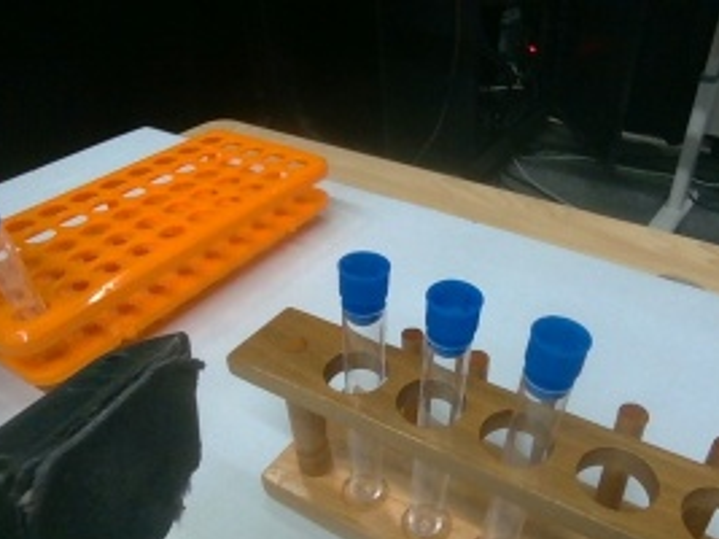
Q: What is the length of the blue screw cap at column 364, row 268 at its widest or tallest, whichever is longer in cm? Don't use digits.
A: two centimetres
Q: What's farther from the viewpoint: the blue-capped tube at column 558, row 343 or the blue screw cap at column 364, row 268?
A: the blue screw cap
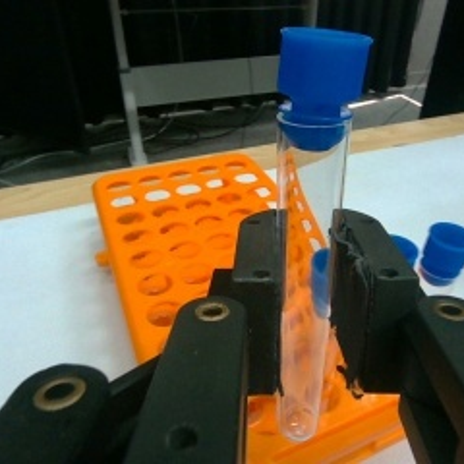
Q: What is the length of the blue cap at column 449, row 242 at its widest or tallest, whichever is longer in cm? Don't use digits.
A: two centimetres
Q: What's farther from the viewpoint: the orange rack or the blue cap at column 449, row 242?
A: the orange rack
